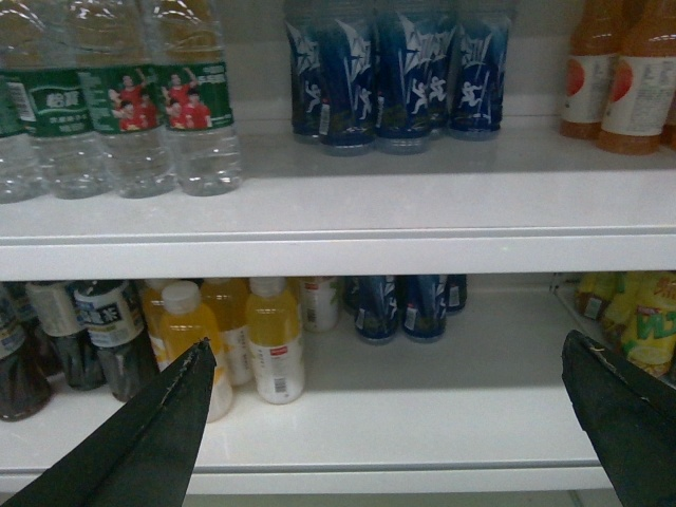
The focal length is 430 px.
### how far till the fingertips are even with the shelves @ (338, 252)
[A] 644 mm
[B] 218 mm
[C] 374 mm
B

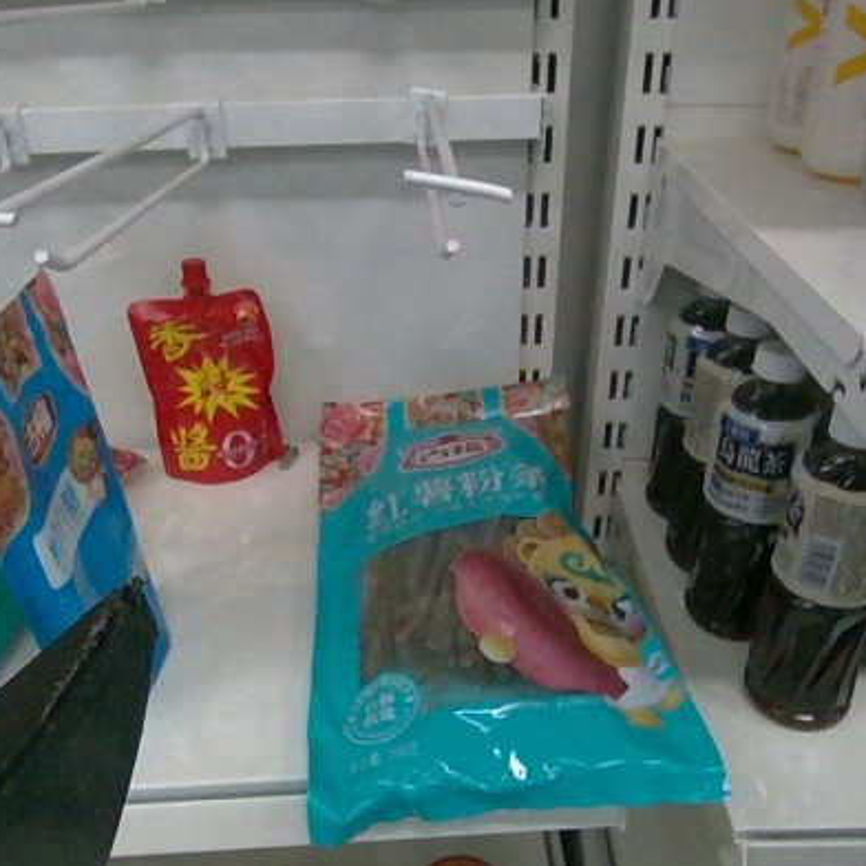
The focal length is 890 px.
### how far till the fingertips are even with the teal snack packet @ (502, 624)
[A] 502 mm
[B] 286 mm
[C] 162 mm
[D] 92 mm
B

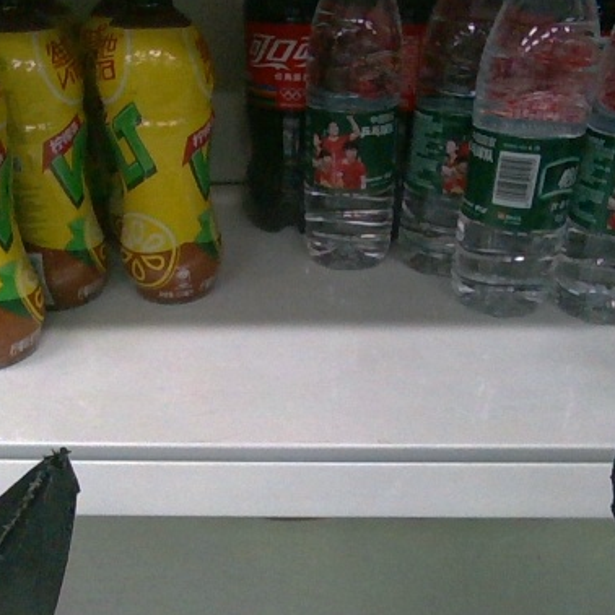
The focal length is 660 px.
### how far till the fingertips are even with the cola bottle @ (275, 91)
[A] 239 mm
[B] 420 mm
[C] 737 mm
B

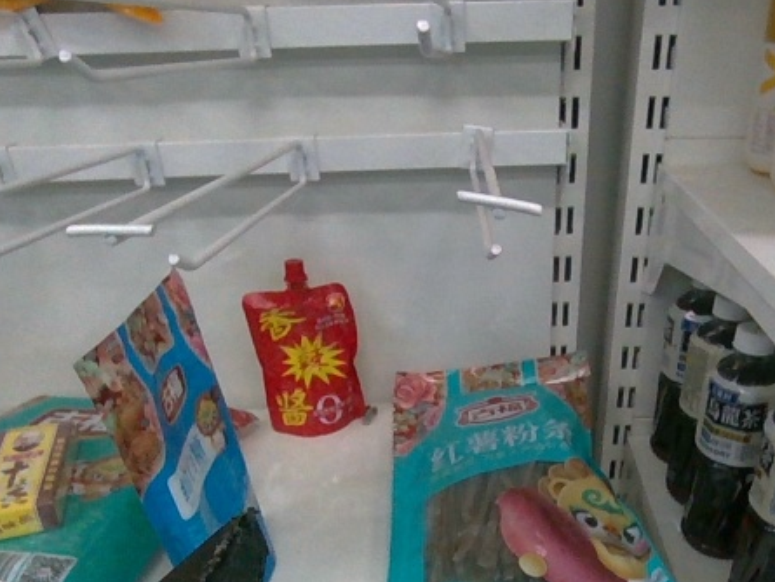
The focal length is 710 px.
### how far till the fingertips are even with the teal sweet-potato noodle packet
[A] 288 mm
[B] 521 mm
A

